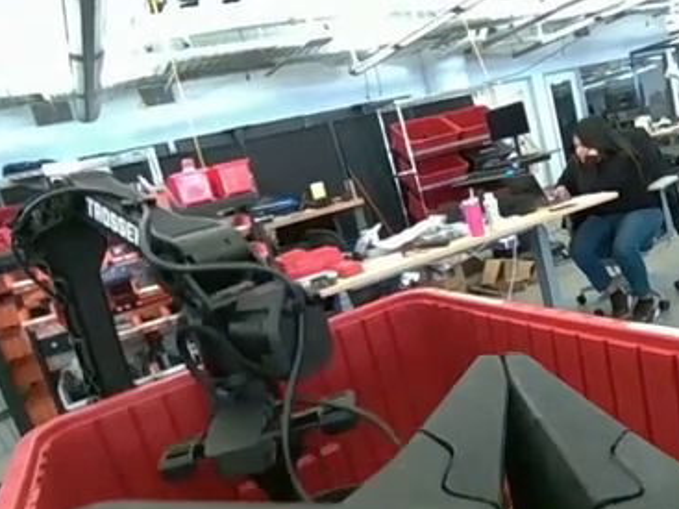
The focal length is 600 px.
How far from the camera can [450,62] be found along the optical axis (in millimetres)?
5475

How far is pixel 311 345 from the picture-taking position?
0.512 meters

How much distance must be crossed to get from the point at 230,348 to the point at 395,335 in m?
0.236

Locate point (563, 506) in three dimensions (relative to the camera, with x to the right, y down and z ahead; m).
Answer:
(0.026, 0.029, 0.065)

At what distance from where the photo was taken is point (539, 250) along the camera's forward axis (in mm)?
3353

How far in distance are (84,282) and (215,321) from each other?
0.866 feet

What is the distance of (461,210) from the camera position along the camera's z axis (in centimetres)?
285.0

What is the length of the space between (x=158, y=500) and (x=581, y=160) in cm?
317.1

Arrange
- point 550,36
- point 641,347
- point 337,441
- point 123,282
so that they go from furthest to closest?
1. point 550,36
2. point 123,282
3. point 337,441
4. point 641,347

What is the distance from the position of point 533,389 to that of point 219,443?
47.8 cm

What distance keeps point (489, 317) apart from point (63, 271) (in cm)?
46.1

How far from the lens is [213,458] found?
51.3cm

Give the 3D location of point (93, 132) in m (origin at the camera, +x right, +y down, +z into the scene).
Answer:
(-1.874, -0.944, 5.077)

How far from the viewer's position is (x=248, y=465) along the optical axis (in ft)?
1.674

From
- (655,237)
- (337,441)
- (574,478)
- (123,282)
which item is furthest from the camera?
(655,237)

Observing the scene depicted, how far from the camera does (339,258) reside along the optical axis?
278.3 centimetres

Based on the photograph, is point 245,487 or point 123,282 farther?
point 123,282

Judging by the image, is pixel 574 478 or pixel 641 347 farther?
pixel 641 347

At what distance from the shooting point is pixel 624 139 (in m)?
3.189

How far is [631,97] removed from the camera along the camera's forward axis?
523.5 centimetres

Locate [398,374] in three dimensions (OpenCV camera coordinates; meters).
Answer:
(0.072, 0.144, 0.712)

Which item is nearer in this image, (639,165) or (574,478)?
(574,478)

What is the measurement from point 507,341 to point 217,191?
2.041m
